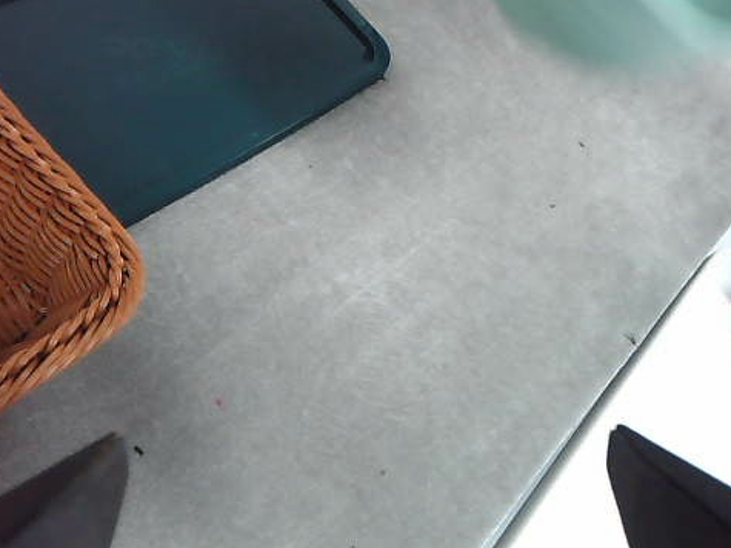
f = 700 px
If this photo were printed mirror-reversed across a two-page spread, which page would the basket @ (28, 263) be on, right or left? right
If this photo were flipped left to right, which half would the part of the dark tray @ (168, 53) appear in, left or right? right
